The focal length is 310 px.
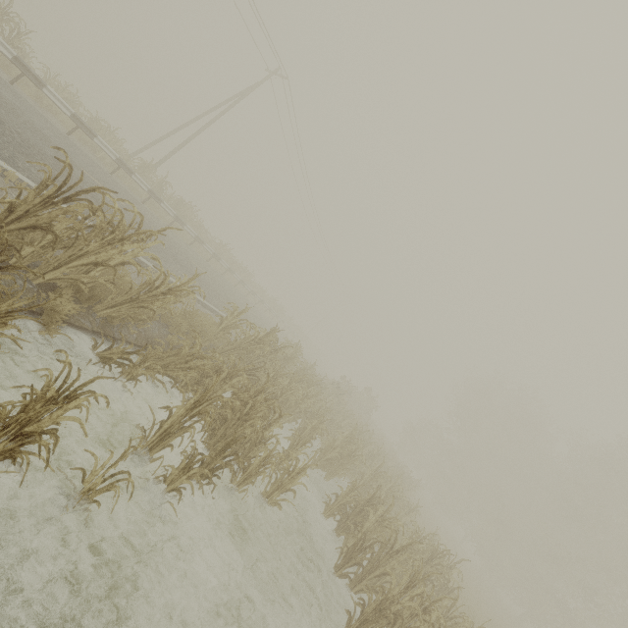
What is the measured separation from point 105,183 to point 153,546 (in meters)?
11.8

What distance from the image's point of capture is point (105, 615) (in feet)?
10.4

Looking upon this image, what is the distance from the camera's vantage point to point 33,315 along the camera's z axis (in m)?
4.40

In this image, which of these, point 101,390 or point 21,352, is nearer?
point 21,352

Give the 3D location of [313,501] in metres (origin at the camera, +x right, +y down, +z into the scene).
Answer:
(-0.01, 5.29, 8.84)

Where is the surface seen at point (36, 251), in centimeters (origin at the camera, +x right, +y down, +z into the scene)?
(-385, -87, 436)

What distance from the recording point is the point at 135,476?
4676 mm

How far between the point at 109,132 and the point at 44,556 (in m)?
18.3

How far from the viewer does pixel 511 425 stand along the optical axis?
33.6 metres

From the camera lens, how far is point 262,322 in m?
22.5

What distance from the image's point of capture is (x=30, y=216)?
3.79 meters

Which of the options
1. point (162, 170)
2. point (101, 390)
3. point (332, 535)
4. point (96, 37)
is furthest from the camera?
point (96, 37)

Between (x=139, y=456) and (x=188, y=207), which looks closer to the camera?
(x=139, y=456)

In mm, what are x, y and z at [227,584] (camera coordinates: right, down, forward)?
(-1264, 3935, 4570)

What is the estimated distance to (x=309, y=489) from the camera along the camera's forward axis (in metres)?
9.27

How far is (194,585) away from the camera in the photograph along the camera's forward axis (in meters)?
4.16

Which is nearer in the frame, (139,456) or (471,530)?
(139,456)

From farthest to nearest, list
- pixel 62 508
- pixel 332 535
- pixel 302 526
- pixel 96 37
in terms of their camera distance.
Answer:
pixel 96 37, pixel 332 535, pixel 302 526, pixel 62 508

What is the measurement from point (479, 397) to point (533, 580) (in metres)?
15.3

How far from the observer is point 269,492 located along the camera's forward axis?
6348 millimetres
